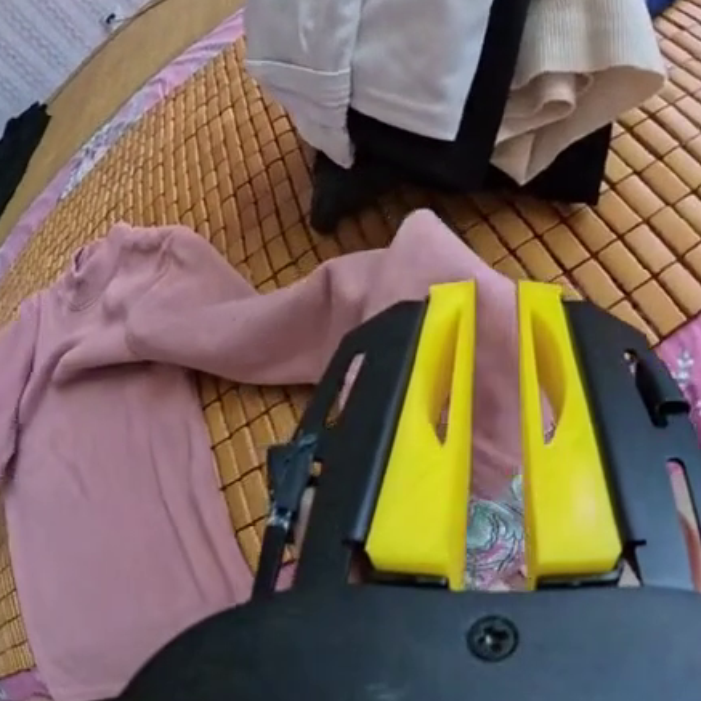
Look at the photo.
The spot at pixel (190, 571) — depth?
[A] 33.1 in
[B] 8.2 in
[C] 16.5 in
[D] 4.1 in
[C] 16.5 in
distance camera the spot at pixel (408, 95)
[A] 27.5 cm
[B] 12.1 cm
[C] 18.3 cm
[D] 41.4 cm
[A] 27.5 cm
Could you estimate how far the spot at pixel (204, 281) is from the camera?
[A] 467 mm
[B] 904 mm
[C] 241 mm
[A] 467 mm
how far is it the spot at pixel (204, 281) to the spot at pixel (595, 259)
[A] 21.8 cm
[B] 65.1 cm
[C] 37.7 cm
[C] 37.7 cm
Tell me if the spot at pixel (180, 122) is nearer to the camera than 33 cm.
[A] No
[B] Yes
[A] No
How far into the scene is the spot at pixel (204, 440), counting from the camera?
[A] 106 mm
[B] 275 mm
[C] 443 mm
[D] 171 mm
[C] 443 mm
